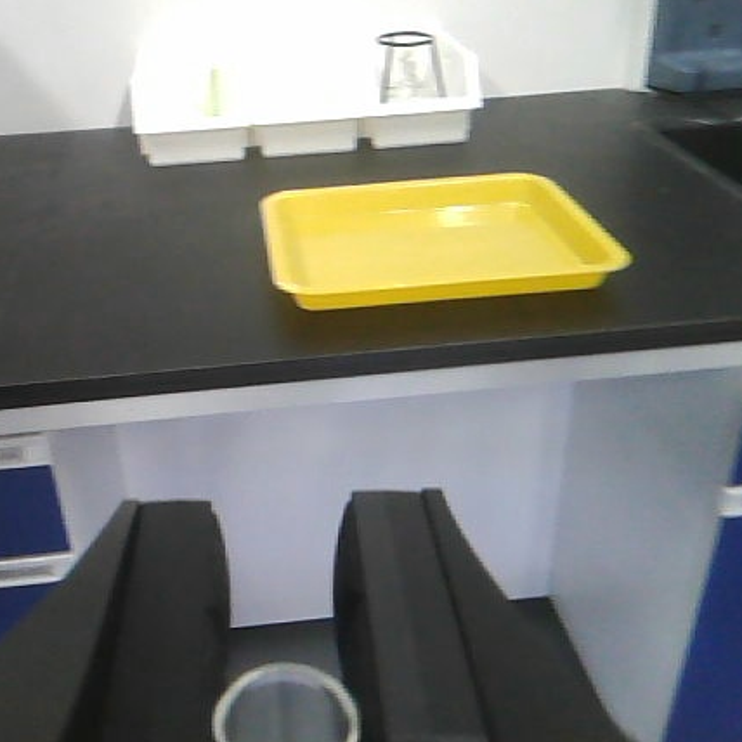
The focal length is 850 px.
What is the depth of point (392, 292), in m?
0.770
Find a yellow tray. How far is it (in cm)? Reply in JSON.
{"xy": [413, 241], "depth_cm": 91.5}
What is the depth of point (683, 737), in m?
1.070
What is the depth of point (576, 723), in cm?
7.5
